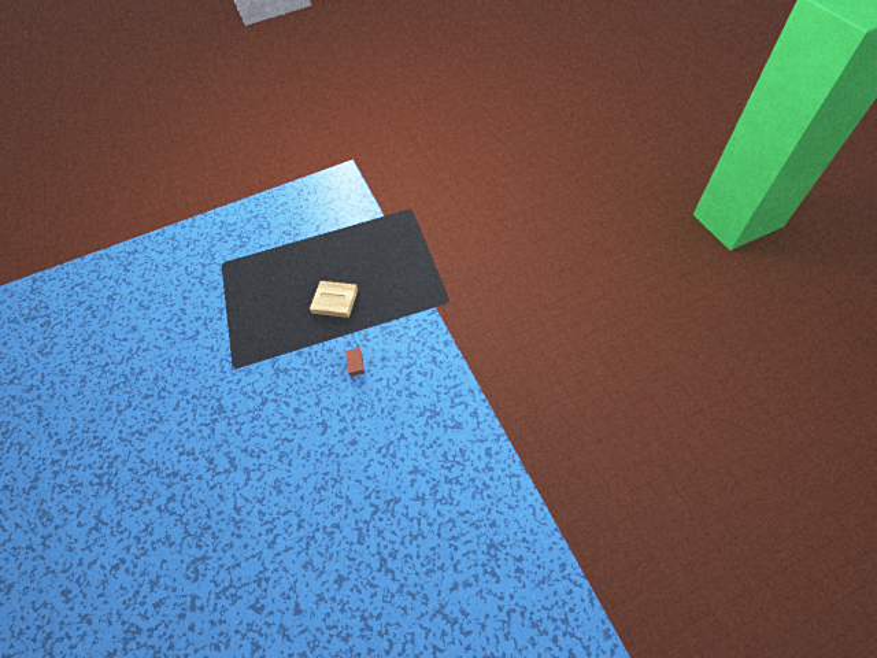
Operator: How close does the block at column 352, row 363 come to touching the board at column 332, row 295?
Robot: approximately 77 millimeters
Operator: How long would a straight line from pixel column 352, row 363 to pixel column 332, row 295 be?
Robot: approximately 158 millimeters
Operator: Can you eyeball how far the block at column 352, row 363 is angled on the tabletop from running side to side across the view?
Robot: approximately 78°
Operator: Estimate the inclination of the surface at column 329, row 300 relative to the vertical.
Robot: approximately 85°
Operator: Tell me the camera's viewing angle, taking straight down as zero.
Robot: approximately 32°
